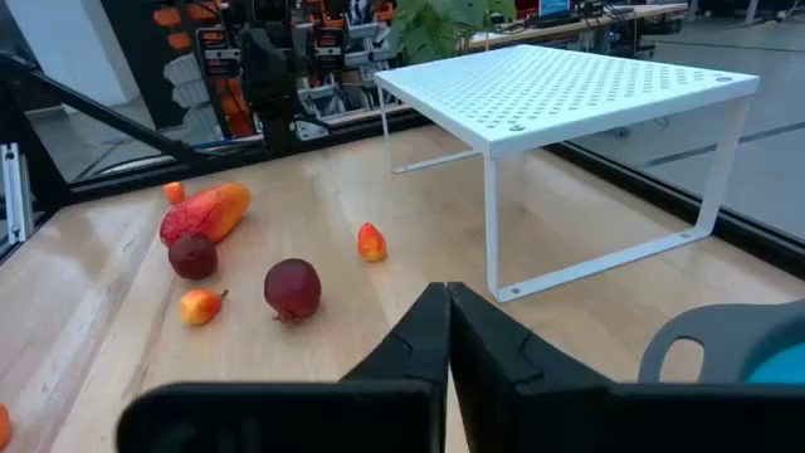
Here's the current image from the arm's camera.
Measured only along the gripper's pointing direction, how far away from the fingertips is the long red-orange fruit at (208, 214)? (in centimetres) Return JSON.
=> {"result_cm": 31.9}
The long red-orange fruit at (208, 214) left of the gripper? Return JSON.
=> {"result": true}
